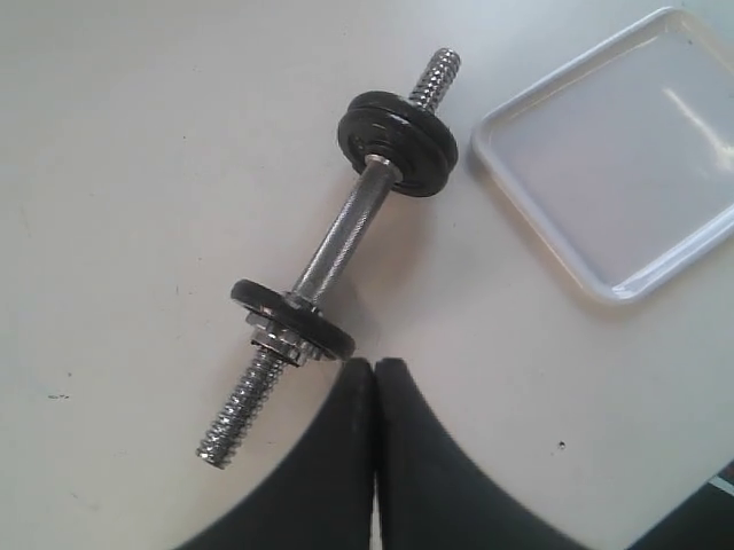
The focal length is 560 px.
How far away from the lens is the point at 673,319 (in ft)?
1.410

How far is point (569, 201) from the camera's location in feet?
1.513

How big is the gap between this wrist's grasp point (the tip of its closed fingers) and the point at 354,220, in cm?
28.1

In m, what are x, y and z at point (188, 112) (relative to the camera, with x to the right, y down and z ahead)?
(-0.154, -0.120, 0.496)

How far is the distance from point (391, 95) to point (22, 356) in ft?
1.076

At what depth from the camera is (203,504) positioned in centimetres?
38.2

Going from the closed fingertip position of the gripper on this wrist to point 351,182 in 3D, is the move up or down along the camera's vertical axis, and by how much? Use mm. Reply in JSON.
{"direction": "up", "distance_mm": 87}

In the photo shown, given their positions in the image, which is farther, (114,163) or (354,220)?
(114,163)

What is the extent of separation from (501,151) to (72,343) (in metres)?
0.368

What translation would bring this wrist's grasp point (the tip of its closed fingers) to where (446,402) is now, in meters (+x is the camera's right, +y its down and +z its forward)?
(0.057, 0.078, 0.286)

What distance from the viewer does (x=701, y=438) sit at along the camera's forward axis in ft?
1.308

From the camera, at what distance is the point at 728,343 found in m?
0.424

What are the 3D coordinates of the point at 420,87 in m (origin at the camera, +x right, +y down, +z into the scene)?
(0.042, -0.124, 0.433)

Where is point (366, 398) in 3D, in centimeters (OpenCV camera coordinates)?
(0.0, 2.5, 9.7)

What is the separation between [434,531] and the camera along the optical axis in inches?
2.43

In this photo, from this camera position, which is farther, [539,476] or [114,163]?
[114,163]

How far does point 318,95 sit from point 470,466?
1.509 feet

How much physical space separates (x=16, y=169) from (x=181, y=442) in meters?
0.271

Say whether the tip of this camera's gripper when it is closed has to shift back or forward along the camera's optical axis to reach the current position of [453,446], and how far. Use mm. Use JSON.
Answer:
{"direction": "back", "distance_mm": 38}

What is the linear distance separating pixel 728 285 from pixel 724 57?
0.695 feet

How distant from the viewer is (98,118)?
49.3 centimetres

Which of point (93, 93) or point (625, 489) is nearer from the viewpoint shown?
point (625, 489)

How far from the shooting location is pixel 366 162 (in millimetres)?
427

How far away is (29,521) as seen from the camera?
0.378 metres
